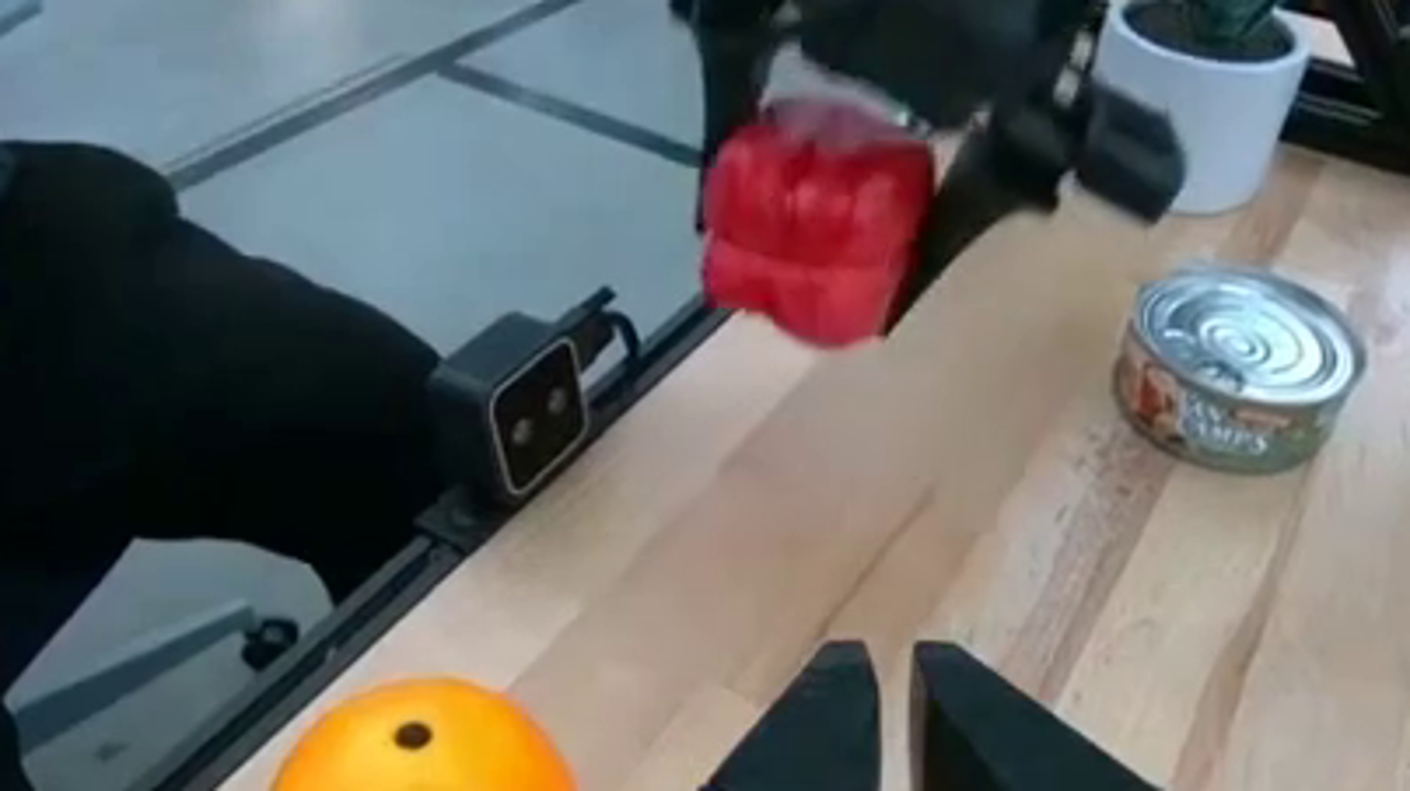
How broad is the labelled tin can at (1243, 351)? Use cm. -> 7.7 cm
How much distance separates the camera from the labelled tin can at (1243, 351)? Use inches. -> 16.2 in
